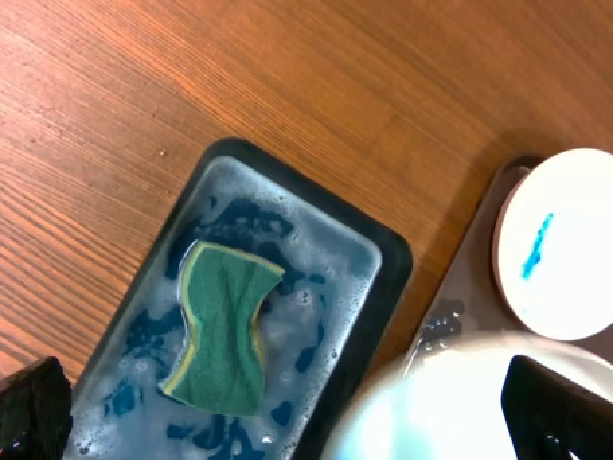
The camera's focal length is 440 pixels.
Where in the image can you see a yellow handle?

This image doesn't seem to have a yellow handle in it.

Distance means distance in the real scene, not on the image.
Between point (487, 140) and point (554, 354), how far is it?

8.8 inches

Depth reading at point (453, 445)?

Approximately 16.0 inches.

